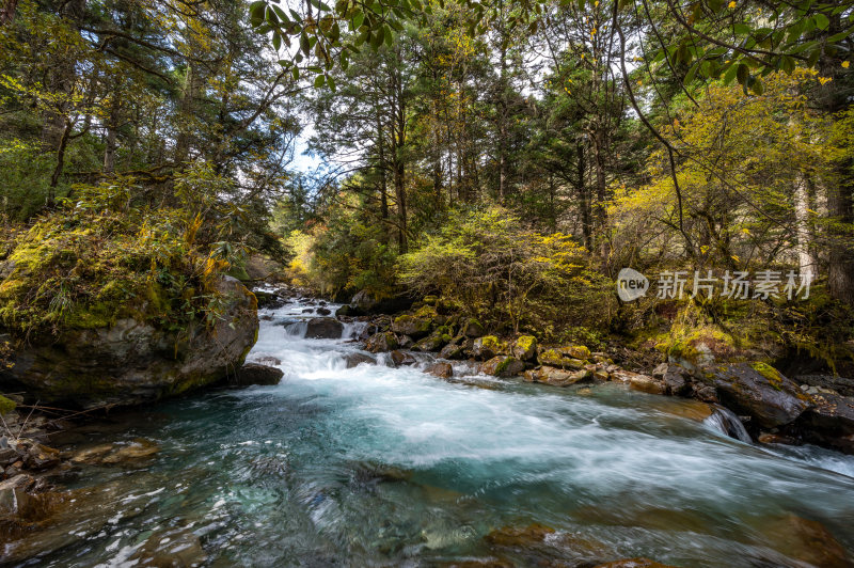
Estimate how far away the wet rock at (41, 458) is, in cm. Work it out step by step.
Edges: (22, 456), (60, 456)
Actual size: about 35.1 cm
Apparent size = 60 - 22 = 38 px
Focal length: about 320 px
Depth = focal length * actual size / apparent size = 320 * 35.1 / 38 = 295.6 cm
